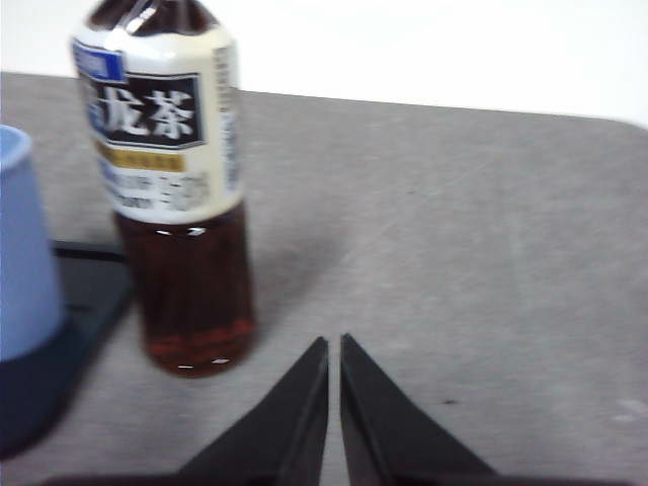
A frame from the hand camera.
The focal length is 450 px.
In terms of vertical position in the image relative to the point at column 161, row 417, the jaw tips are further up.
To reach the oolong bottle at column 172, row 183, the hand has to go left.
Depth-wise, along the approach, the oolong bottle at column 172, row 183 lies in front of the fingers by 6 cm.
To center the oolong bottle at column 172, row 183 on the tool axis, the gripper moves 6 cm to the left and 3 cm up.
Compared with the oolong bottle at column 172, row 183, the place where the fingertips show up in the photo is lower.
